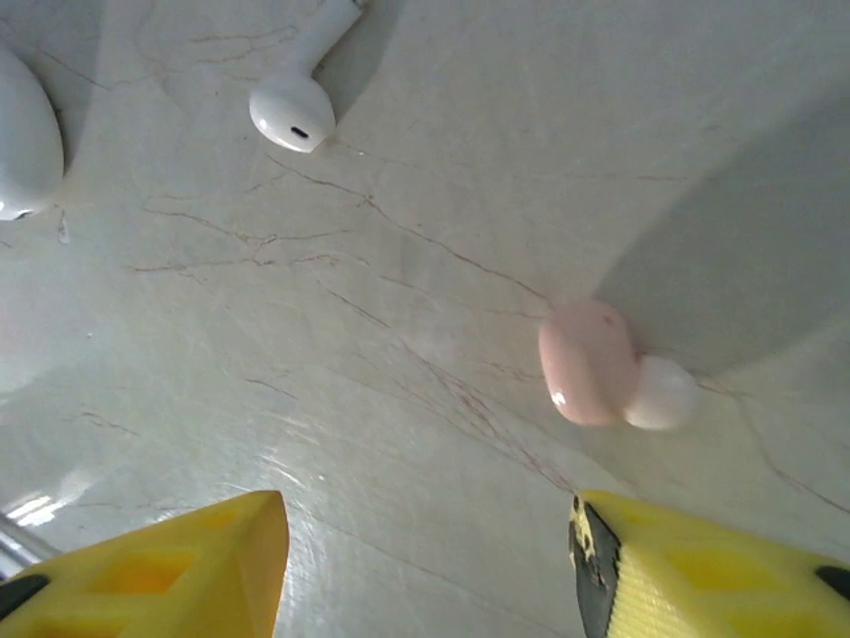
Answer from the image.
Q: sideways + vertical offset from gripper axis to the pink bud at <587, 363>
In cm, please.
A: 2.9 centimetres to the right, 2.4 centimetres up
Q: Checking alignment with the white bud at <295, 105>: does the arm go left or right?
A: left
Q: Measured only along the gripper's pointing direction, how far away from the fingertips is the pink bud at <587, 363> in cm?
A: 1.4 centimetres
Q: how much further does the gripper need to advance to be level with the white bud at <295, 105>
In cm, please.
A: 4.0 centimetres
Q: Robot, how far up or down in your own frame do you need to shift to line up with the white bud at <295, 105> in cm?
A: 6.5 centimetres up
